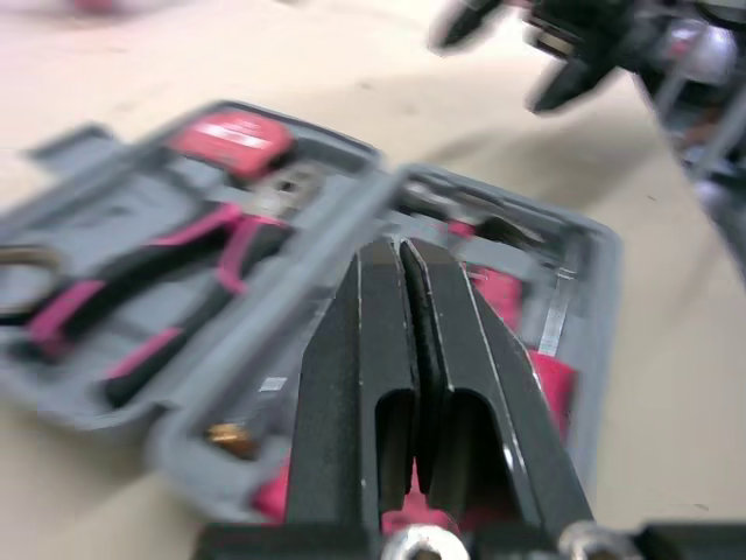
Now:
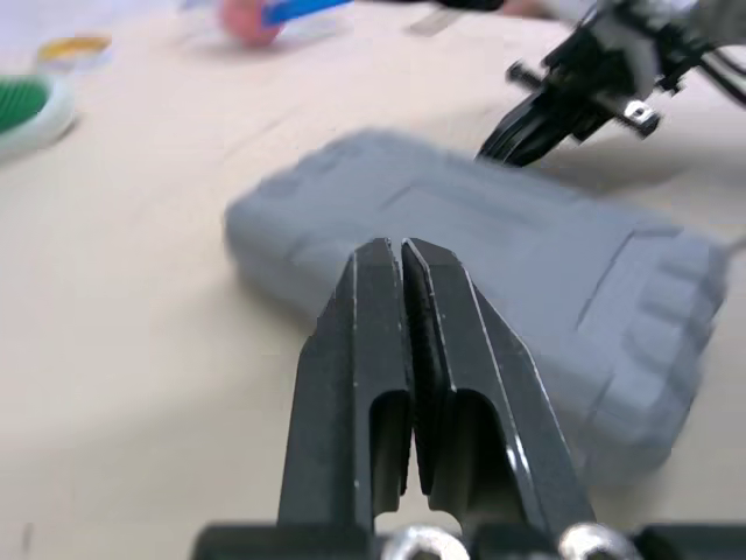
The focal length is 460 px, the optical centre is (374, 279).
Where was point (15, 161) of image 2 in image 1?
out of view
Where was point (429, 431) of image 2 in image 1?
on the gripper
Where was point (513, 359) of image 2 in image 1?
on the gripper
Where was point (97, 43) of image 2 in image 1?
out of view
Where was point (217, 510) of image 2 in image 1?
out of view
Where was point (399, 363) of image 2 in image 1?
on the gripper
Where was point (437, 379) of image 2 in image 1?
on the gripper
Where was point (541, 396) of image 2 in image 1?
on the gripper
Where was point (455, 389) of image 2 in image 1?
on the gripper
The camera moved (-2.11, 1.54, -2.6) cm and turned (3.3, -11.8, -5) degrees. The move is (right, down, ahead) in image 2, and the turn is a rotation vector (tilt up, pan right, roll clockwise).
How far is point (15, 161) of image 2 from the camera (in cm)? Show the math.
In image 1: out of view, so can't triangulate
Depth by eye ≈ 35.7 cm
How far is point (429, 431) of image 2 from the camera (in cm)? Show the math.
In image 1: it moves with the camera, so can't triangulate
Depth by eye ≈ 6.4 cm
